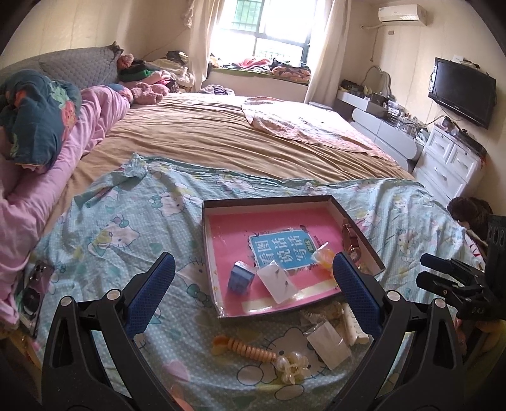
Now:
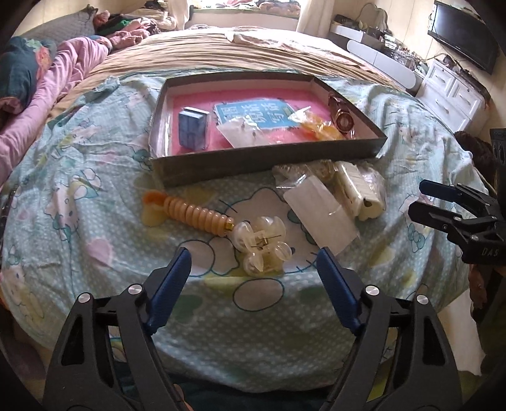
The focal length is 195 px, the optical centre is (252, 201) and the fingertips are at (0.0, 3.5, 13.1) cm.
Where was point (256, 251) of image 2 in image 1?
[291, 373]
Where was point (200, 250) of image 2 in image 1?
[253, 371]
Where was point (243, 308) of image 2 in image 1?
[279, 399]
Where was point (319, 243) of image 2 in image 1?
[325, 362]
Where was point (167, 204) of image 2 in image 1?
[231, 344]
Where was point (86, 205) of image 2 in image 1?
[153, 332]
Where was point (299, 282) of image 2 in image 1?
[313, 384]
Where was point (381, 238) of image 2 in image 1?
[367, 353]
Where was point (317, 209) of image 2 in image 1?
[326, 343]
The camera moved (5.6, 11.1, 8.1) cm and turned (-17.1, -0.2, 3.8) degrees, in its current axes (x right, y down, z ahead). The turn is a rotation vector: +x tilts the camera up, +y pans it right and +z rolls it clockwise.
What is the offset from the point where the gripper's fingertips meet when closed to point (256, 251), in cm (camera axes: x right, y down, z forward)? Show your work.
Match in image 1: (291, 373)
Lens distortion: too large to triangulate
Estimated depth ≈ 13.0 cm
Right of the camera = (x - centre x) × depth / focal length = (256 - 252) × 13.0 / 195 = 0.3 cm
Down from the camera = (y - centre y) × depth / focal length = (251 - 201) × 13.0 / 195 = 3.3 cm
From the fingertips = (right, down, depth) - fingertips = (0.3, 3.3, 13.0) - (0.0, 3.5, 13.1) = (0.3, -0.2, -0.1) cm
Would closing now pinch that exact spot? yes
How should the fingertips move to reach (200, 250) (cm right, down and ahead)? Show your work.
Match in image 1: (253, 371)
Lens distortion: too large to triangulate
Estimated depth ≈ 14.6 cm
Right of the camera ≈ -4.1 cm
Down from the camera ≈ 3.8 cm
From the fingertips = (right, down, depth) - fingertips = (-4.1, 3.8, 14.6) - (0.0, 3.5, 13.1) = (-4.1, 0.3, 1.5) cm
Would closing now pinch that exact spot? maybe
